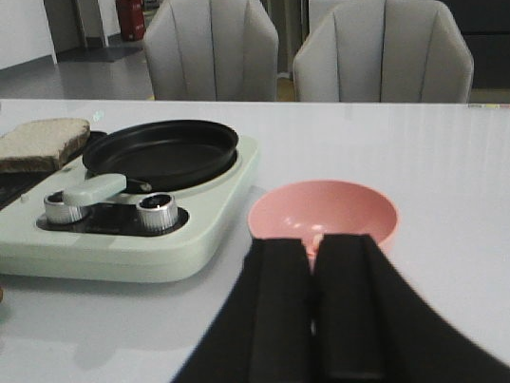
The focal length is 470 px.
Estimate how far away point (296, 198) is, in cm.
45.6
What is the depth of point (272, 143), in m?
0.723
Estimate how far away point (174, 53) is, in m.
1.739
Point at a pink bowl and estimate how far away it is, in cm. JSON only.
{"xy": [311, 209], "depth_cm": 46.0}
